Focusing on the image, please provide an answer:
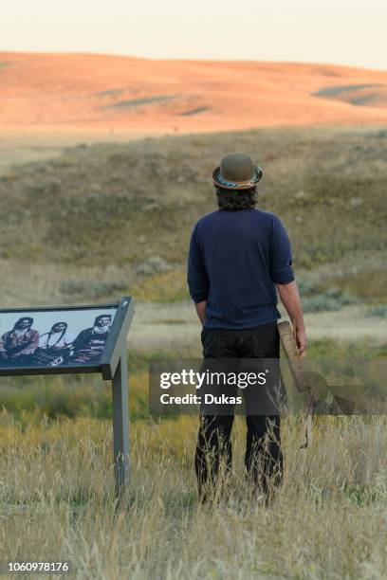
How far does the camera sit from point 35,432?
68.4ft

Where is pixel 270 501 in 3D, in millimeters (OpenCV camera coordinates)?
(413, 1132, 11727)

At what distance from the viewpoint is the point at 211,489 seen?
11930mm

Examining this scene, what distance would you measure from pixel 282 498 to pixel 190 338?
33.5 m

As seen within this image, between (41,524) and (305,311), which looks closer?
(41,524)

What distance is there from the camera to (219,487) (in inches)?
461

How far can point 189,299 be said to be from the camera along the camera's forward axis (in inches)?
2847

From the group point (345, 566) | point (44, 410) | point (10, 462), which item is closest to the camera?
point (345, 566)

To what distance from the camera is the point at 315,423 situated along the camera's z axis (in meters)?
19.1

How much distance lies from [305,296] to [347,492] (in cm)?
5806

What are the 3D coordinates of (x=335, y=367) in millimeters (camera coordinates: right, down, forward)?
(2064, 1125, 31969)

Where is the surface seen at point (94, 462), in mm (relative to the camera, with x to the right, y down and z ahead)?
(-626, 1094, 13883)

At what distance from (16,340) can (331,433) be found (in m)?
3.45

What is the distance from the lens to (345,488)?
13.7 m

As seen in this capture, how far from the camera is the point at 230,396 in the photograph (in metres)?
12.4

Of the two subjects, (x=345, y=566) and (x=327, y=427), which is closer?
(x=345, y=566)

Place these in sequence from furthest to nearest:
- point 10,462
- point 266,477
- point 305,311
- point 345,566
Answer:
1. point 305,311
2. point 10,462
3. point 266,477
4. point 345,566

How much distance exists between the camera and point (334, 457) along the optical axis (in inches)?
553

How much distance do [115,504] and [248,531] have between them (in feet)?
2.95

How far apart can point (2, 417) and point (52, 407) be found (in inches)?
238

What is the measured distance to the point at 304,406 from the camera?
18641 mm

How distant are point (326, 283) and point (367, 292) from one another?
367 cm

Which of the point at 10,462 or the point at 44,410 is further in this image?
the point at 44,410
